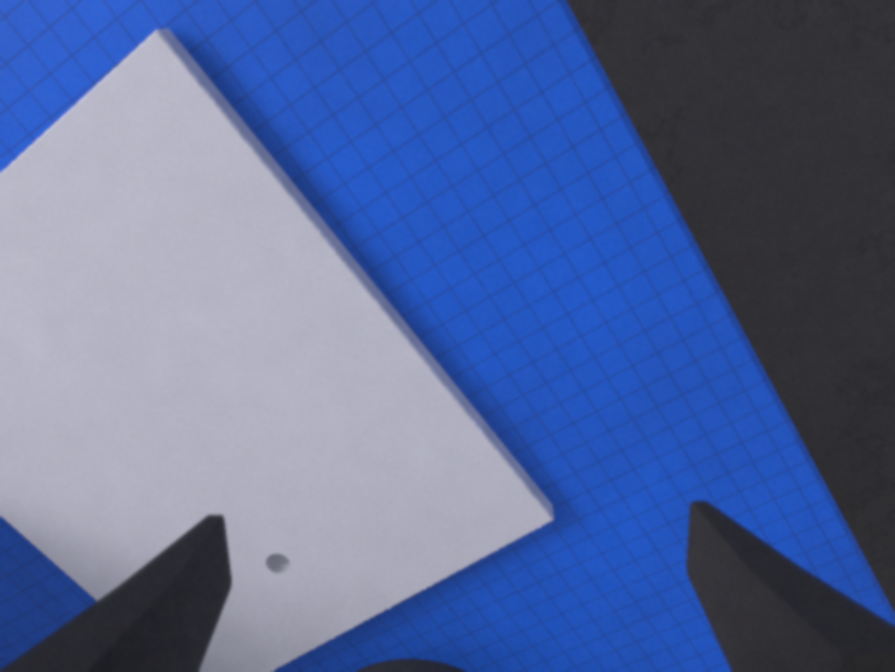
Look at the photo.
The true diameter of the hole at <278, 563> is 1 cm.
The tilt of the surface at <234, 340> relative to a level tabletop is 0°.
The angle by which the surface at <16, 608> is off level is 0°.
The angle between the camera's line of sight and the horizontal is 66°.
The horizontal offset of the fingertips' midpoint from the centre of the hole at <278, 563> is 11 cm.
